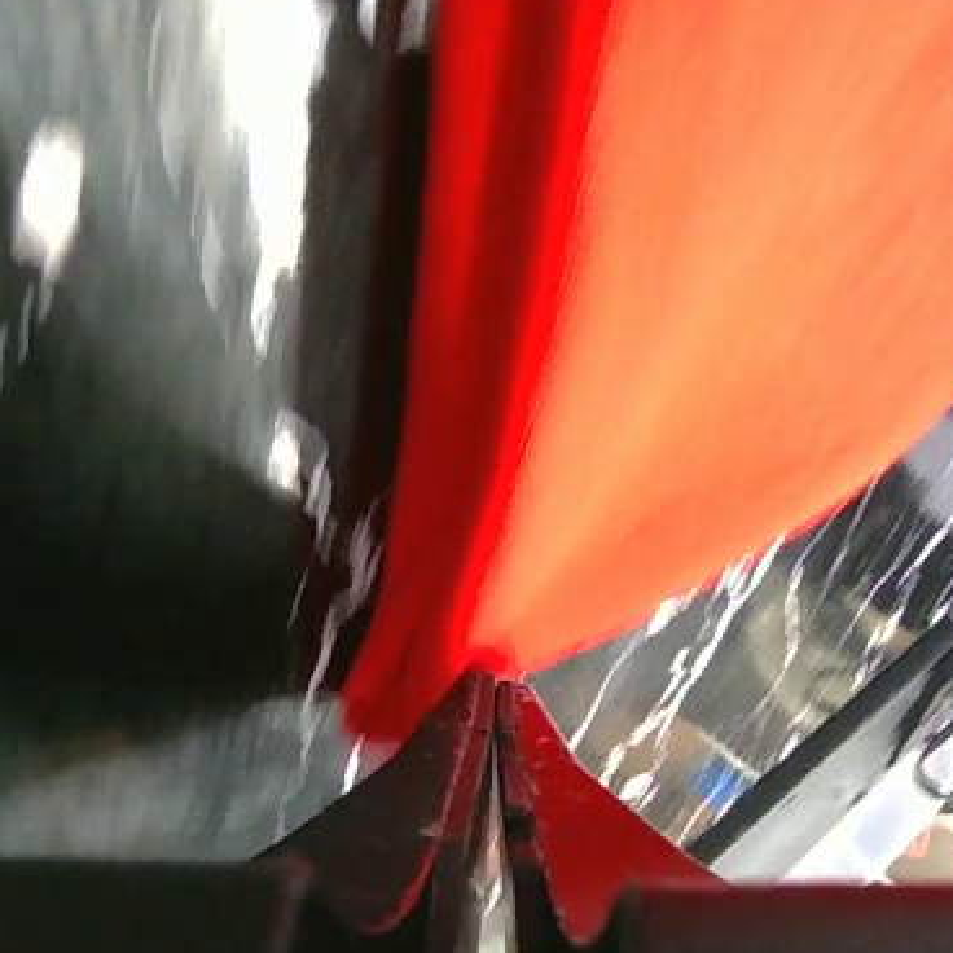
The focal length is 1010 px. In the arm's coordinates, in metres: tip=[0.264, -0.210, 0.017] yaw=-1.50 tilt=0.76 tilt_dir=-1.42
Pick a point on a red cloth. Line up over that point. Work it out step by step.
Red cloth: pixel (757, 192)
Spot straight below the gripper: (485, 707)
Offset right in the picture: about 0.047 m
Offset up in the picture: about 0.064 m
Picture right, in the arm's axes = (cos(yaw), sin(yaw)) = (cos(-1.50), sin(-1.50)) = (0.071, -0.997)
Picture up, in the arm's axes = (-sin(yaw), cos(yaw)) = (0.997, 0.071)
Move = offset right * picture right + offset up * picture up = 0.047 * (0.071, -0.997) + 0.064 * (0.997, 0.071) = (0.067, -0.042) m
New position = tip + move = (0.264, -0.210) + (0.067, -0.042) = (0.331, -0.252) m
Distance to move = sqrt(0.067^2 + (-0.042)^2) = 0.079 m
Already lined up (within 0.02 m)? 0.079 >= 0.02, so no
